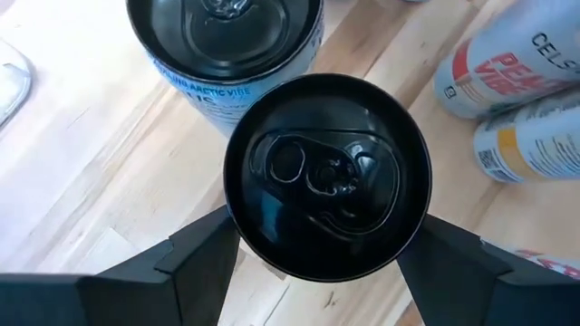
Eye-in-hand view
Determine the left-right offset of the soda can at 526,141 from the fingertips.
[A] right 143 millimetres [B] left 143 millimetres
A
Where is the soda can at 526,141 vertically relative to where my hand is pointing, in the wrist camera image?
Up 5 millimetres.
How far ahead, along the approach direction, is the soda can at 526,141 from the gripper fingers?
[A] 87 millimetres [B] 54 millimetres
A
